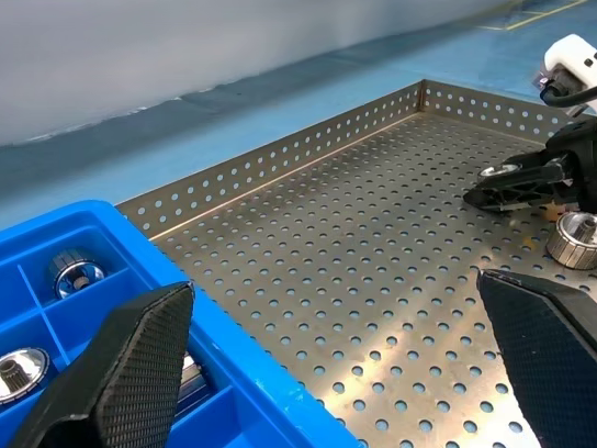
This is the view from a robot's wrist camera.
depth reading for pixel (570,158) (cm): 29.0
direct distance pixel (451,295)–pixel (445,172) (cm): 16.3
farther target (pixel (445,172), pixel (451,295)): pixel (445,172)
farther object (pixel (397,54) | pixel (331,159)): pixel (397,54)
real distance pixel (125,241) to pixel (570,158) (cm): 29.2
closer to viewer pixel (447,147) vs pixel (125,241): pixel (125,241)
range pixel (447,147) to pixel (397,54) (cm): 38.3
